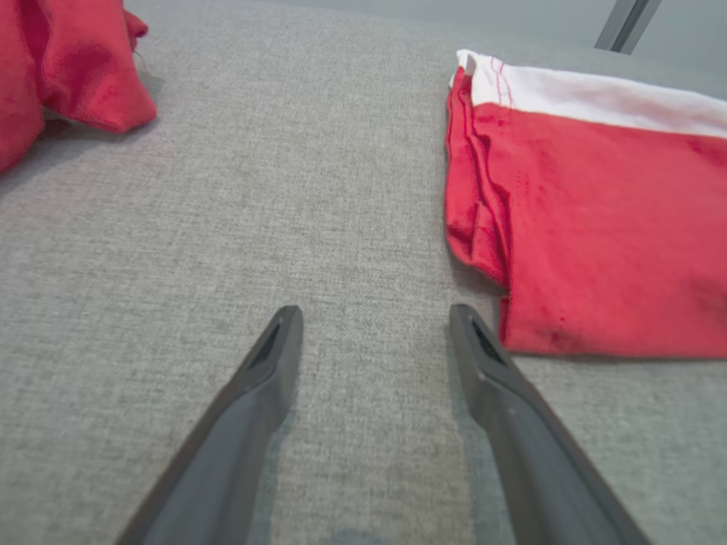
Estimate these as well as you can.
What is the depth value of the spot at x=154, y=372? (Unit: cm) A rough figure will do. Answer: about 10cm
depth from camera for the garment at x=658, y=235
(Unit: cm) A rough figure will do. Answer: about 12cm
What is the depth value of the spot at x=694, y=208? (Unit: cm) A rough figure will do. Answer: about 12cm
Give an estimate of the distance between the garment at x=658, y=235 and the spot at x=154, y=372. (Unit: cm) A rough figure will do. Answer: about 16cm
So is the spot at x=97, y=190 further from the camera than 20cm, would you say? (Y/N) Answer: N
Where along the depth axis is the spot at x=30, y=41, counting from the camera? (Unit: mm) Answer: about 116mm
